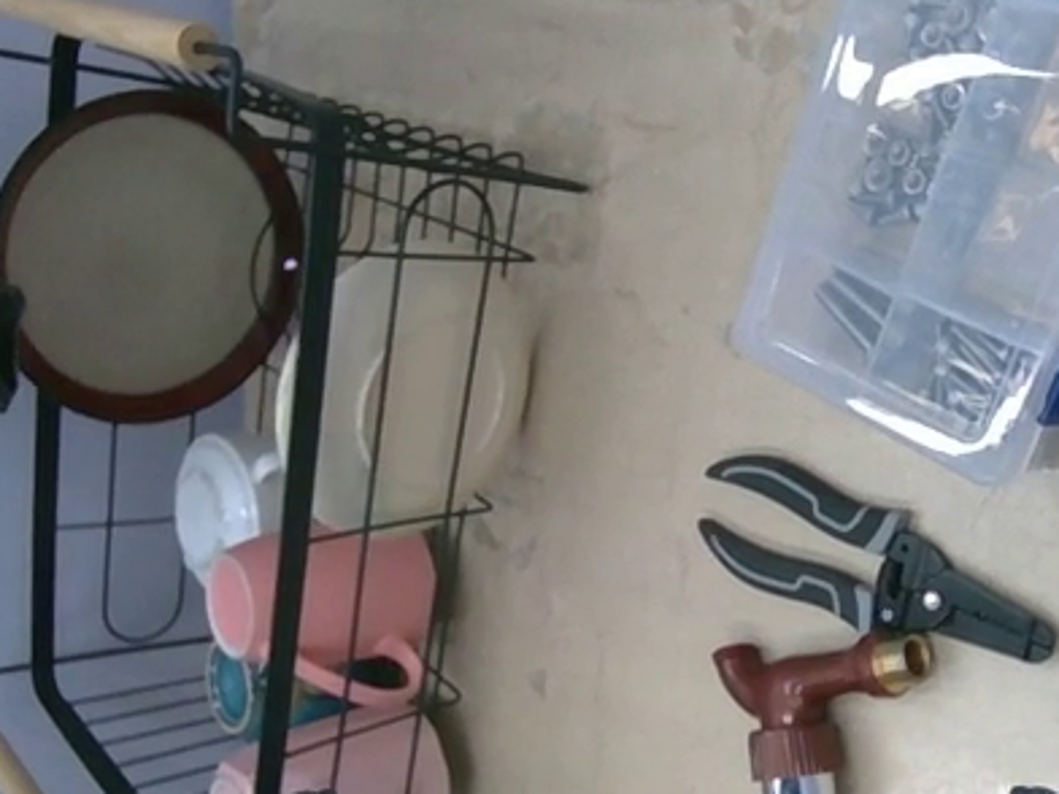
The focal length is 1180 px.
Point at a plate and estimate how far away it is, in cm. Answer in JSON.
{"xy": [149, 222], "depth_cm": 59.3}
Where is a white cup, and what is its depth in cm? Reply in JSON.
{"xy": [228, 492], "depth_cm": 75.9}
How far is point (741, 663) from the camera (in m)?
0.524
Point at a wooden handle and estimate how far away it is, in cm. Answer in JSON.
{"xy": [109, 22], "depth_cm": 49.3}
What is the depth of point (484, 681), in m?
0.686
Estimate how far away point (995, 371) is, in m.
0.404
